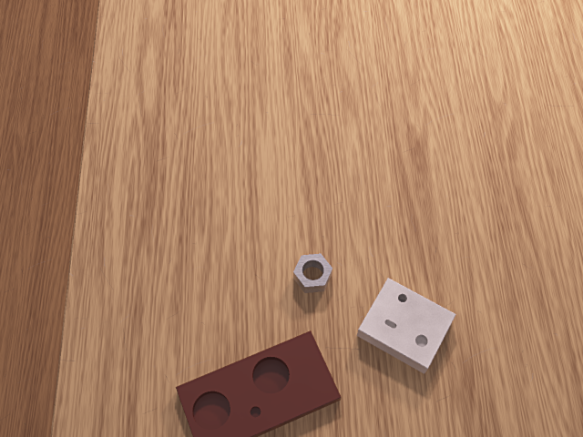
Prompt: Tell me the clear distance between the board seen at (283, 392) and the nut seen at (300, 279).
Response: 4.0 centimetres.

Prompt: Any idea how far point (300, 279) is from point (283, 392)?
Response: 10.5 centimetres.

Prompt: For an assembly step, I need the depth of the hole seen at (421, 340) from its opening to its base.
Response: 0.5 centimetres.

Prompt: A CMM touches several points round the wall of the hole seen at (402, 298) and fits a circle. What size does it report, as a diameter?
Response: 0.8 centimetres.

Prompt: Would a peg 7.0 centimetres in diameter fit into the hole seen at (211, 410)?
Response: No.

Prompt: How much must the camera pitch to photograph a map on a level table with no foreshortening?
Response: 27°.

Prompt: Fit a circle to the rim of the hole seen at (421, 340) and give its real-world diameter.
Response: 1.1 centimetres.

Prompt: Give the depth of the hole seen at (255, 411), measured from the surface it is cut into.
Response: 0.4 centimetres.

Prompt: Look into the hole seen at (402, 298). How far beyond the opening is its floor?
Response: 1.5 centimetres.

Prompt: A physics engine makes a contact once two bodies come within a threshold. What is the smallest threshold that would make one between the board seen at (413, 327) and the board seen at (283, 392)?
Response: 3.8 centimetres.

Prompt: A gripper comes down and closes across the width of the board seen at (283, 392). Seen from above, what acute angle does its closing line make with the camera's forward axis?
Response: 23°.

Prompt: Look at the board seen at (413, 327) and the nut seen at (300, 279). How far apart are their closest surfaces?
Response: 4.7 centimetres.

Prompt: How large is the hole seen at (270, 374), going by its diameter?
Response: 3.3 centimetres.

